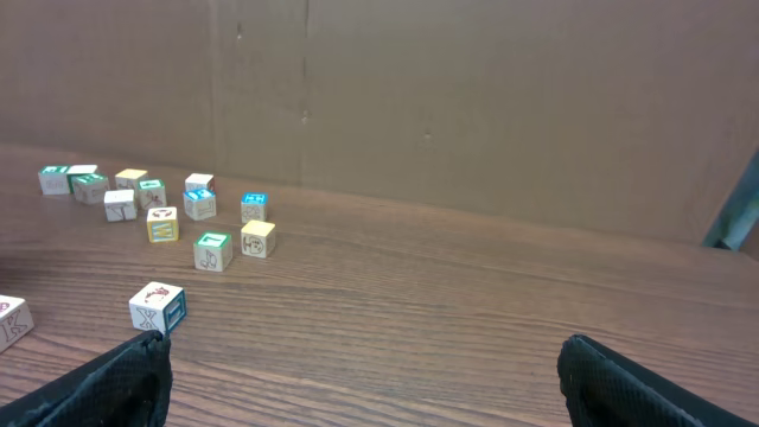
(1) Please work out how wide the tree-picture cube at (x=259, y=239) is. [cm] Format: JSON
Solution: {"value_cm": 3.7}
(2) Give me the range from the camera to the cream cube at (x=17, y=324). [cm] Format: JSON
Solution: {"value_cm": 29.8}
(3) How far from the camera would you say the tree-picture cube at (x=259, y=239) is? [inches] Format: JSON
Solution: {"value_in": 17.1}
